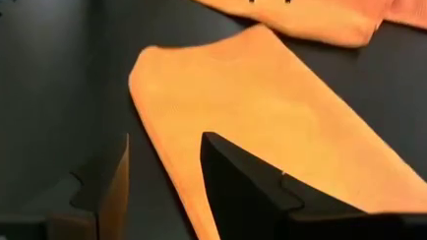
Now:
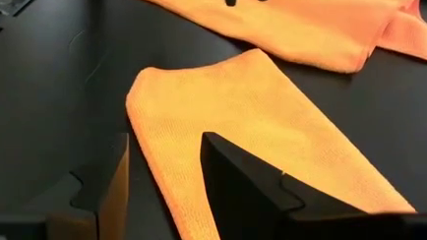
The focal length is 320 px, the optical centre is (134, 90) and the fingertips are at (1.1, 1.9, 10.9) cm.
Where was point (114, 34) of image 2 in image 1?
[115, 15]
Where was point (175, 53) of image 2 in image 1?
[177, 31]
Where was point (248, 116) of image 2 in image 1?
[254, 94]
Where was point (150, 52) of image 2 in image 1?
[152, 31]
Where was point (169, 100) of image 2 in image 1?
[172, 79]
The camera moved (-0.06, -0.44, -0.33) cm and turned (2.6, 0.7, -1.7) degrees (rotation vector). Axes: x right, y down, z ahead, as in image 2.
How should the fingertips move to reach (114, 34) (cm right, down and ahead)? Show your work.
Same point in image 1: (115, 15)
Lens distortion: small
With the camera's turn undone = (115, 15) rotated by (-2.6, -0.7, 1.7) degrees = (113, 30)
Disparity in y = 30 - 34 = -4 px, too small to triangulate
Estimated depth ≈ 35.6 cm
Right of the camera = (x - centre x) · depth / focal length = (114 - 134) · 35.6 / 320 = -2.2 cm
Down from the camera = (y - centre y) · depth / focal length = (34 - 90) · 35.6 / 320 = -6.2 cm
From the fingertips = (right, down, depth) - fingertips = (-2.2, -6.2, 35.6) - (1.1, 1.9, 10.9) = (-3.3, -8.1, 24.7) cm
Between the fingers? no
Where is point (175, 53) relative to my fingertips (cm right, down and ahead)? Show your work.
Same point in image 1: (177, 31)
Lens distortion: small
With the camera's turn undone = (177, 31) rotated by (-2.6, -0.7, 1.7) degrees = (174, 47)
Disparity in y = 47 - 53 = -6 px, too small to triangulate
Estimated depth ≈ 33.4 cm
Right of the camera = (x - centre x) · depth / focal length = (175 - 134) · 33.4 / 320 = 4.3 cm
Down from the camera = (y - centre y) · depth / focal length = (53 - 90) · 33.4 / 320 = -3.9 cm
From the fingertips = (right, down, depth) - fingertips = (4.3, -3.9, 33.4) - (1.1, 1.9, 10.9) = (3.2, -5.8, 22.5) cm
Between the fingers? no
